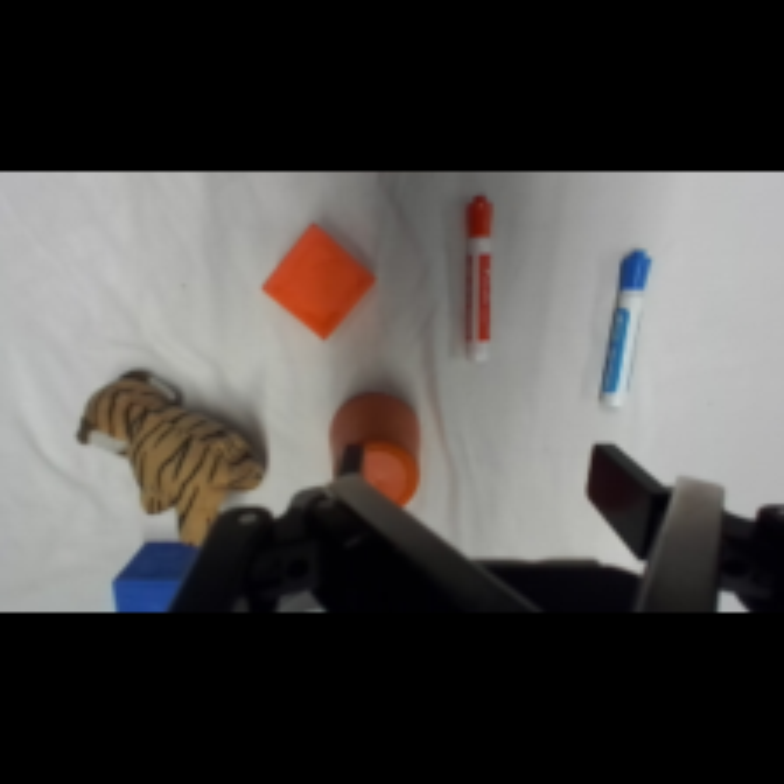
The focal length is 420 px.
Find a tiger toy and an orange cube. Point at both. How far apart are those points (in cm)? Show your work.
Tiger toy: at (169, 453), depth: about 28.3 cm
Orange cube: at (320, 281), depth: about 28.3 cm
Offset in the image plane: about 15.3 cm
Depth offset = 28.3 - 28.3 = 0.0 cm
Total distance = sqrt(offset in the image plane^2 + depth offset^2) = sqrt(15.3^2 + 0.0^2) = 15.3 cm
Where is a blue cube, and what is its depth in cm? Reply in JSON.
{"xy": [159, 575], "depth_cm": 33.6}
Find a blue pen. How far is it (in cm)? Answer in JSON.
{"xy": [621, 327], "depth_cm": 34.1}
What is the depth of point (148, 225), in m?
0.310
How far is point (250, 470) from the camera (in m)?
0.303
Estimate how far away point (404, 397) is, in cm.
35.5
